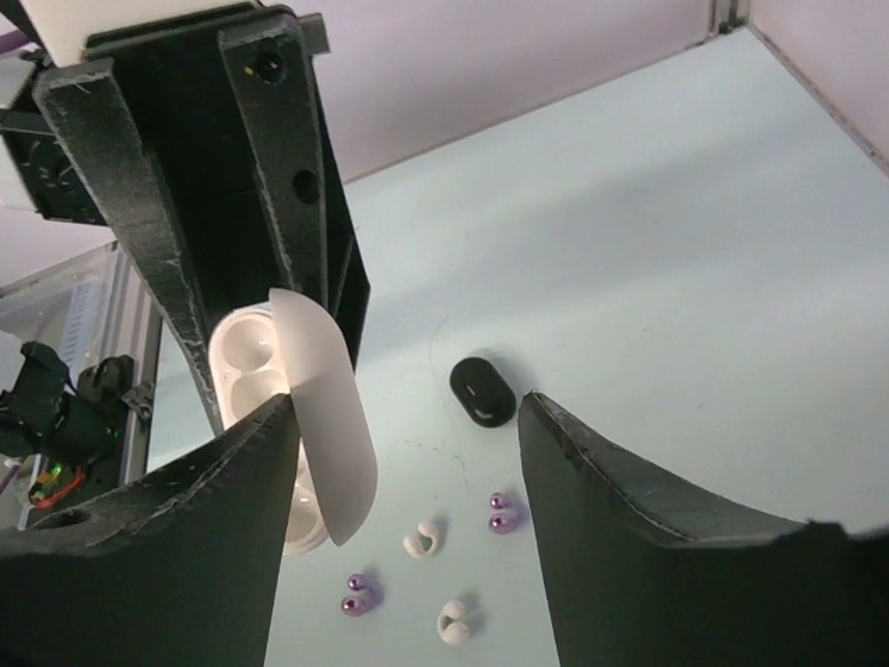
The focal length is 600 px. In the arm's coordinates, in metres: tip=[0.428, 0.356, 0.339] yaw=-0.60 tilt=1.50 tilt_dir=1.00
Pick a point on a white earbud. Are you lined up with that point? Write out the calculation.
White earbud: at (421, 547)
Where the gripper would land, going straight down: (556, 623)
Gap right in the image ≈ -0.092 m
Gap up in the image ≈ 0.056 m
Image right, in the arm's axes = (cos(yaw), sin(yaw)) = (cos(-0.60), sin(-0.60)) = (0.825, -0.565)
Image up, in the arm's axes = (-sin(yaw), cos(yaw)) = (0.565, 0.825)
Move = gap right * image right + gap up * image up = -0.092 * (0.825, -0.565) + 0.056 * (0.565, 0.825) = (-0.044, 0.098) m
New position = tip + move = (0.428, 0.356) + (-0.044, 0.098) = (0.384, 0.454) m
Distance to move = sqrt((-0.044)^2 + 0.098^2) = 0.107 m
Lined up (within 0.02 m)? 0.107 >= 0.02, so no
